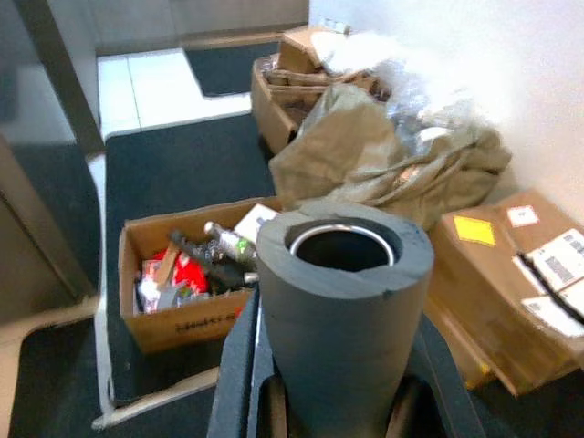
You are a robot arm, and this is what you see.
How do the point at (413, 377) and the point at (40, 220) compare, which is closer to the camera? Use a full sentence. Of the point at (40, 220) and the point at (413, 377), the one nearer the lens is the point at (413, 377).
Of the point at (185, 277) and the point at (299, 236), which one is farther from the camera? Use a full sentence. Looking at the point at (299, 236) and the point at (185, 277), the one further back is the point at (185, 277).
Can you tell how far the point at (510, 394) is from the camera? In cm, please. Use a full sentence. The camera is separated from the point at (510, 394) by 89.1cm.
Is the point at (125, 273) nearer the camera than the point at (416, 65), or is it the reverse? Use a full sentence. Comparing the point at (125, 273) with the point at (416, 65), the nearer to the camera is the point at (125, 273).
